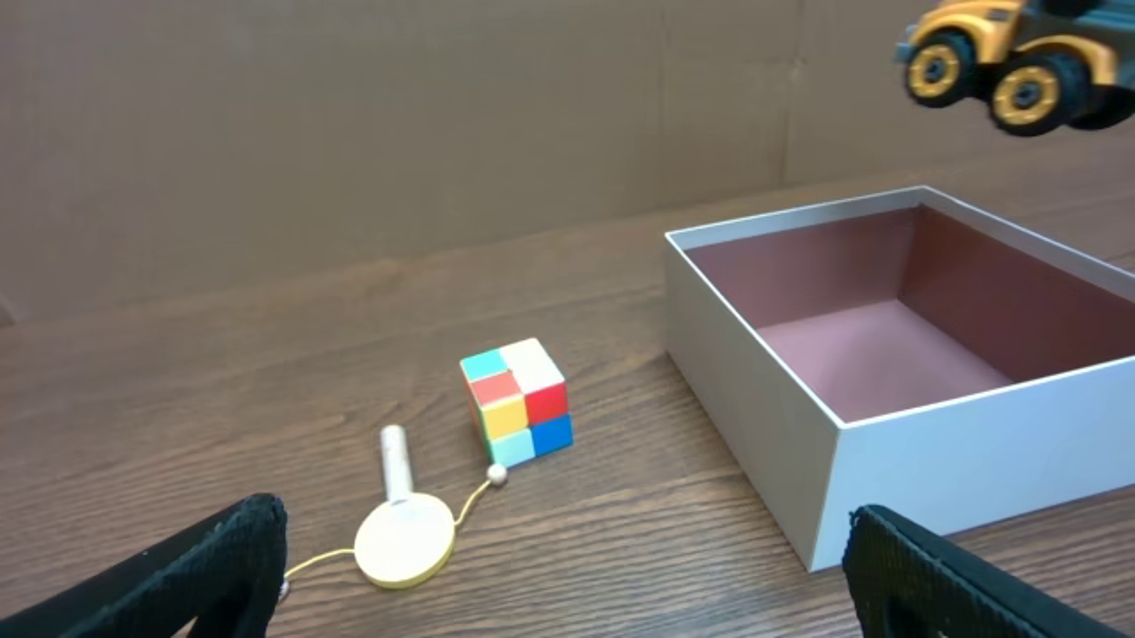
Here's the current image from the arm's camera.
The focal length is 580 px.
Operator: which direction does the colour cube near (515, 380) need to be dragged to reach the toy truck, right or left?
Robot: Right
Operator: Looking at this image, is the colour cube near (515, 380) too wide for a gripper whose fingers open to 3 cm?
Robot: Yes
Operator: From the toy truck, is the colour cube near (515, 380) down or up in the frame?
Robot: Down
